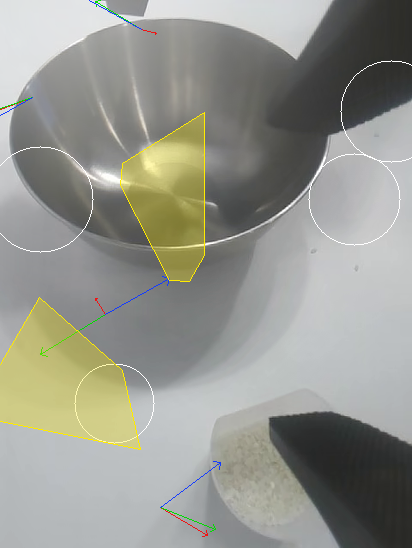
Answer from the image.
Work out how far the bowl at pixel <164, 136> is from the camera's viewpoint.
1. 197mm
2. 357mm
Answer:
2.
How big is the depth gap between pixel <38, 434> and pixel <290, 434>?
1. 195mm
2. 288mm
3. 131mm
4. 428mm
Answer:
1.
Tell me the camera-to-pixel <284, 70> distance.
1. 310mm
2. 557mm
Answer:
1.
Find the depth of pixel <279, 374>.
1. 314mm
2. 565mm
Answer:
1.
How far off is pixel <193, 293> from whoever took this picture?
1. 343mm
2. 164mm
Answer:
1.
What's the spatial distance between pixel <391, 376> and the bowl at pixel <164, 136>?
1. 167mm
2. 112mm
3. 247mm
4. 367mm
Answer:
3.
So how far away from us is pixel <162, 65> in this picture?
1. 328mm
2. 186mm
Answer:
1.
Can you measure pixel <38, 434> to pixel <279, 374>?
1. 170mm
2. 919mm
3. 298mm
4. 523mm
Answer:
1.
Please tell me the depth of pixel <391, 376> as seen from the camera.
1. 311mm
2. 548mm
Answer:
1.
